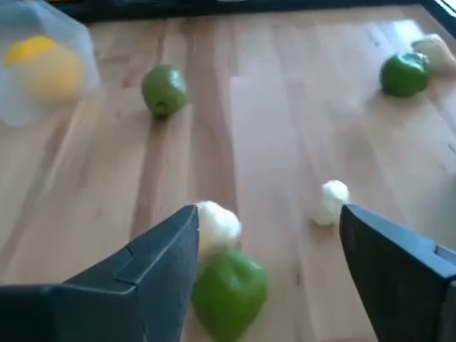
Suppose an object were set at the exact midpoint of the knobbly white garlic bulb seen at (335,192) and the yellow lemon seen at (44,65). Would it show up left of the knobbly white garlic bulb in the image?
Yes.

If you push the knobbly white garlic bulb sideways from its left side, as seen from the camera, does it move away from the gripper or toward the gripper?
Away from the gripper.

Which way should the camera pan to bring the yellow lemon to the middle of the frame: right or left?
Left.

